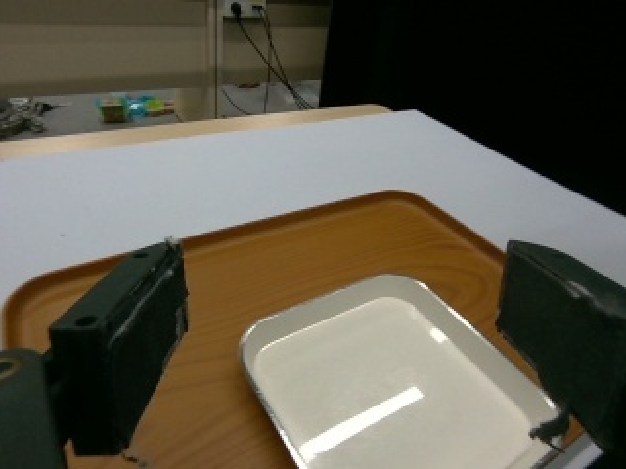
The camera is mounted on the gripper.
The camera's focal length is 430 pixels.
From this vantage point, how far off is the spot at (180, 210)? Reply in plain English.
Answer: About 17.4 inches from the camera.
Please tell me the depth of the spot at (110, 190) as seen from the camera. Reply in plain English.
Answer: It's about 18.4 inches away.
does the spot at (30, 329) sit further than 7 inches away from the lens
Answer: yes
